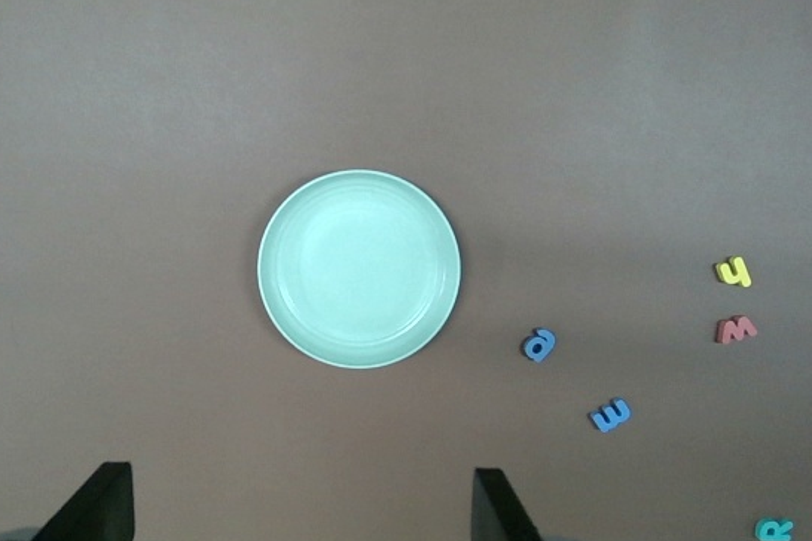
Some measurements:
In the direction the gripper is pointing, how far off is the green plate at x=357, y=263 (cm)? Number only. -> 42.8
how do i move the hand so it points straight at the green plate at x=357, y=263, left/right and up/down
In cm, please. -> 2.7 to the right / 4.0 up
